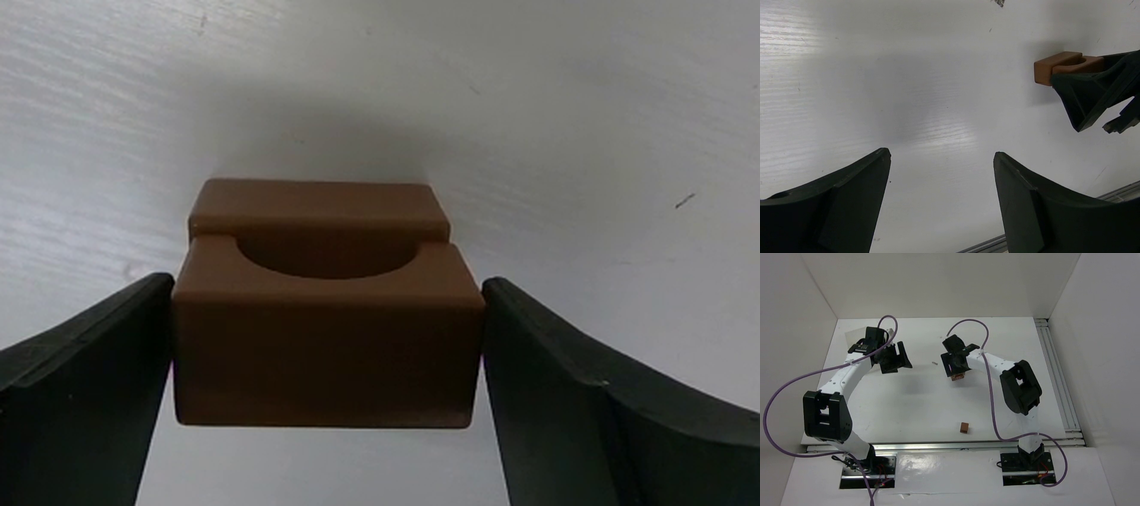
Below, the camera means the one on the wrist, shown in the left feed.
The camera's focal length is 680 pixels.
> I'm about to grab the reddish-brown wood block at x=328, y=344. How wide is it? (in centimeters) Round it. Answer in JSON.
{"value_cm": 6}
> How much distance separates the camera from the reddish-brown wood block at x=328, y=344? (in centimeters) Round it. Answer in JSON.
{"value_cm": 13}
